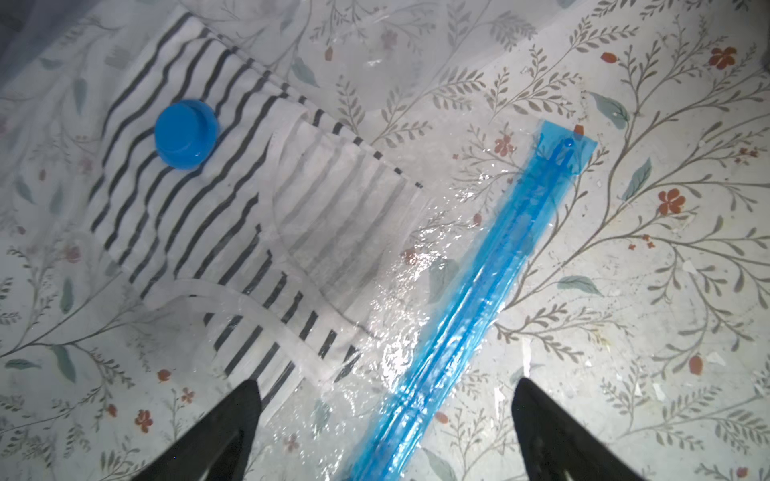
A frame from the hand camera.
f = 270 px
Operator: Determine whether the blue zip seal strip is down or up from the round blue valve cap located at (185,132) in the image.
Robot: down
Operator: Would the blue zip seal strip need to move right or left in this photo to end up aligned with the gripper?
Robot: left
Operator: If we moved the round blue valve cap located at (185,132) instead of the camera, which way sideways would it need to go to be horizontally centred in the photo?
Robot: right
